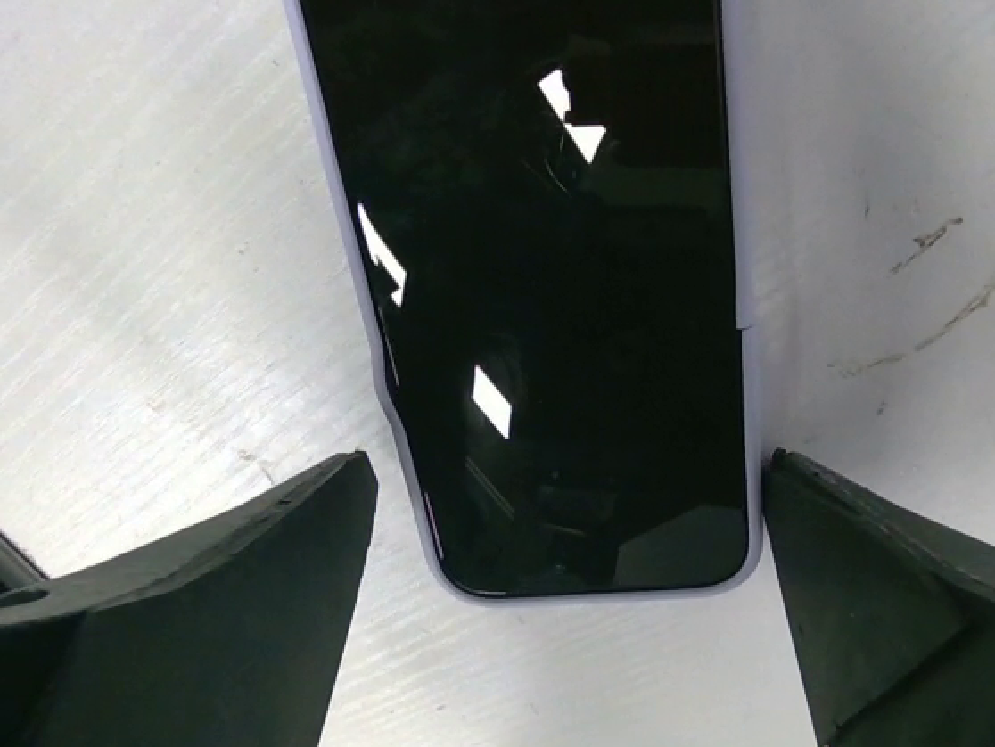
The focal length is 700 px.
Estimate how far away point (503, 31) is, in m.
0.118
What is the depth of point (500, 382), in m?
0.141
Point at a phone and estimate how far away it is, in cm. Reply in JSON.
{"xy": [521, 109], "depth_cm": 12.2}
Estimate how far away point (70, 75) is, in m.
0.139
